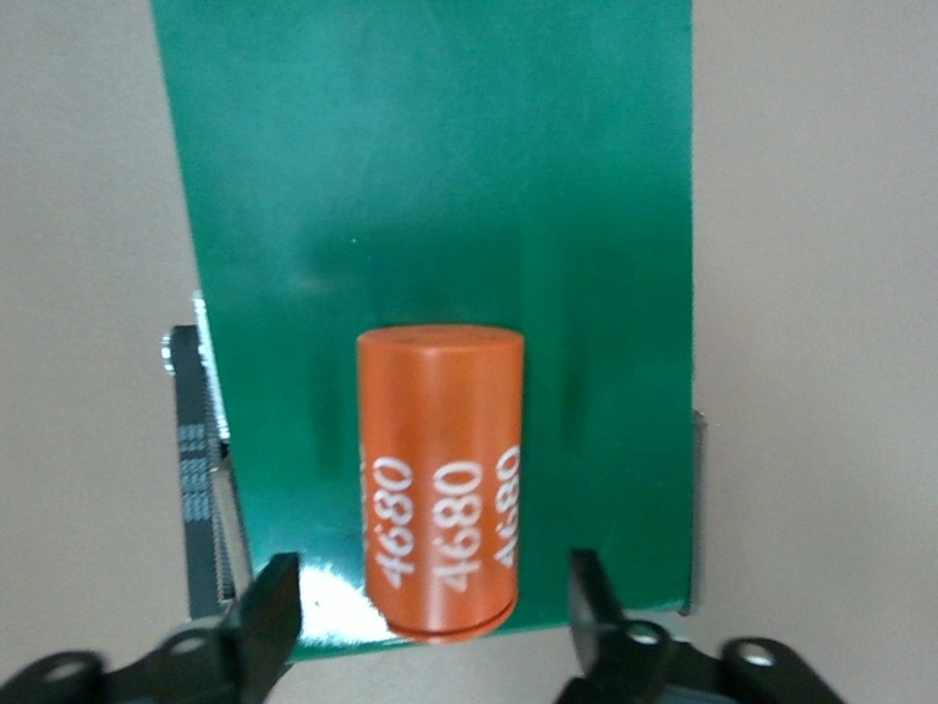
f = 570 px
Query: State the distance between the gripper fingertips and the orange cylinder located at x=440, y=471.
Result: 1.6 in
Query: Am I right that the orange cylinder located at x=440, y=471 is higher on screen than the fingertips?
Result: yes
